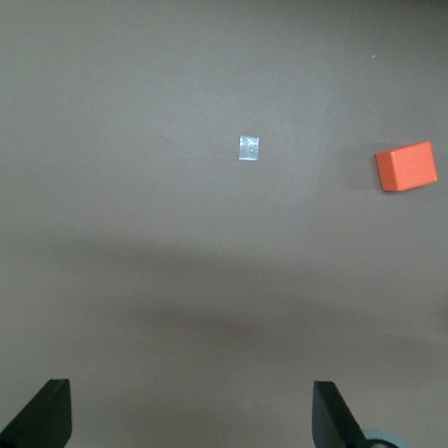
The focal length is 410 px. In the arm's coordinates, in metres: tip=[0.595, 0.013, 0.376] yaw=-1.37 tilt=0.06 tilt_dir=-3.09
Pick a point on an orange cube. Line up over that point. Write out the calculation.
Orange cube: pixel (408, 167)
Going straight down, the gripper lands at: (213, 237)
Error right in the image ≈ 0.235 m
Error up in the image ≈ 0.087 m
Image right, in the arm's axes = (cos(yaw), sin(yaw)) = (cos(-1.37), sin(-1.37)) = (0.199, -0.980)
Image up, in the arm's axes = (-sin(yaw), cos(yaw)) = (0.980, 0.199)
Move = error right · image right + error up · image up = 0.235 · (0.199, -0.980) + 0.087 · (0.980, 0.199) = (0.132, -0.213) m
Target = tip + move = (0.595, 0.013) + (0.132, -0.213) = (0.727, -0.200) m
Length of the move = √(0.132² + (-0.213)²) = 0.251 m
Already lined up (within 0.02 m)? 0.251 ≥ 0.02, so no
